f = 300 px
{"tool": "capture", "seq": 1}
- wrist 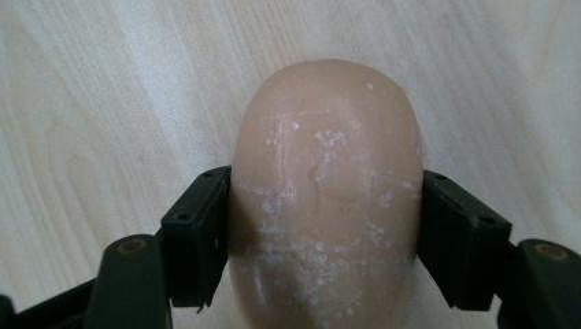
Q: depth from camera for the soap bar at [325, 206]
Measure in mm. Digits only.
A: 71
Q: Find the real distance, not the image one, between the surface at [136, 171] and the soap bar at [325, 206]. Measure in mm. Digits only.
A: 75
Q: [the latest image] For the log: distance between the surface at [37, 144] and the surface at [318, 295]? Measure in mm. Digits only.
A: 113
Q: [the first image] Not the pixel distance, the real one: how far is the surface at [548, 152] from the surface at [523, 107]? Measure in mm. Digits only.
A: 18
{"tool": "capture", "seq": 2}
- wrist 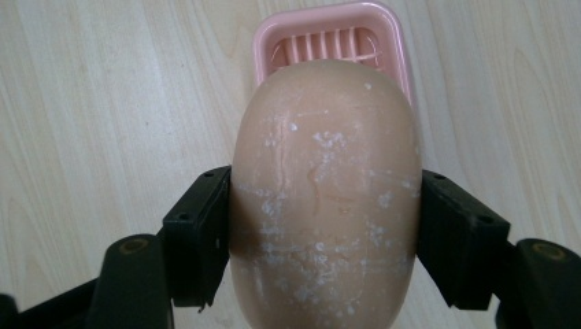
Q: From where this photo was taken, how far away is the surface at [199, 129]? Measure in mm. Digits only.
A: 197
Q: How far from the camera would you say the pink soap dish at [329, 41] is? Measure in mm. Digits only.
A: 167
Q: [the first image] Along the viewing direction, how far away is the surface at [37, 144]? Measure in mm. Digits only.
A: 108
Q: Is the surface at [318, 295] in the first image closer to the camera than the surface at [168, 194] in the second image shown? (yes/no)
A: yes
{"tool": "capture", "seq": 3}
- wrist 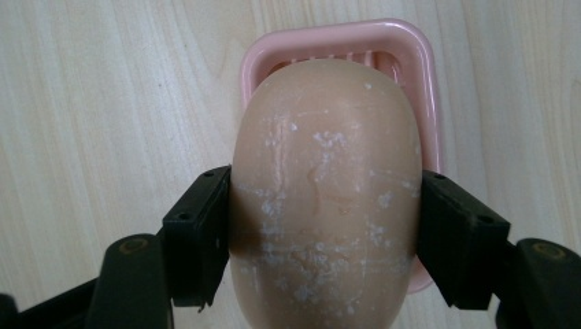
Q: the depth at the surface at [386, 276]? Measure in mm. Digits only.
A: 70
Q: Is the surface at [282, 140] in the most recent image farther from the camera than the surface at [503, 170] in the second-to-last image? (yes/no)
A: no
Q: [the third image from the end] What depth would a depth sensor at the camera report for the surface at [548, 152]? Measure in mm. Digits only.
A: 103
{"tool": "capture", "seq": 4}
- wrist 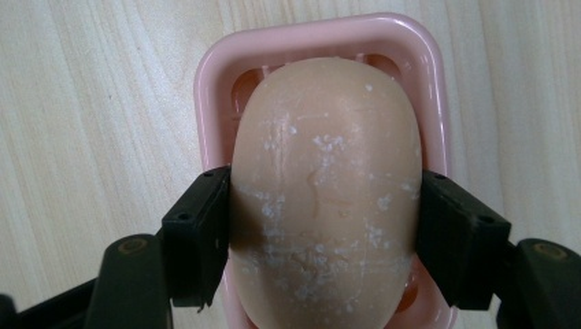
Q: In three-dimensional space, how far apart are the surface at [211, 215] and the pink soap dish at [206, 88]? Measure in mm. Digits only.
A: 47
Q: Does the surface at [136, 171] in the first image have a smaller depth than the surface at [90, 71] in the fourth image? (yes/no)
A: yes
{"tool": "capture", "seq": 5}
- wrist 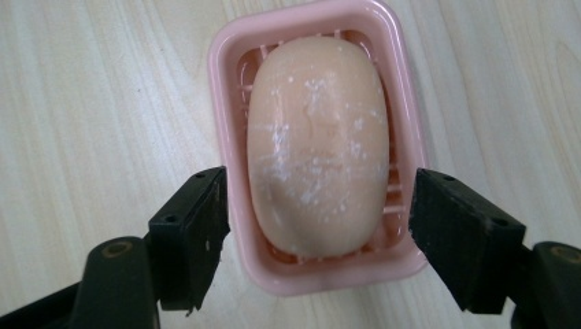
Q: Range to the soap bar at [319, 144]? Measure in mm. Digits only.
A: 112
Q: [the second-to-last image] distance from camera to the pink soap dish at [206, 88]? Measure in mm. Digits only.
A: 99
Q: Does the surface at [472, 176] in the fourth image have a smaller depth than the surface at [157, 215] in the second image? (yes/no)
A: yes
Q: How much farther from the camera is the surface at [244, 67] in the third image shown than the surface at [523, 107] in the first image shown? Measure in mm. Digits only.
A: 24
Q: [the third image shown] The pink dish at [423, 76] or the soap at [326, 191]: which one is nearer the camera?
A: soap
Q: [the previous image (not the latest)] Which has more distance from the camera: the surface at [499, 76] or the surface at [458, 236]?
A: surface at [499, 76]
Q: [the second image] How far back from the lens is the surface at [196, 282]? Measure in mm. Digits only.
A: 67
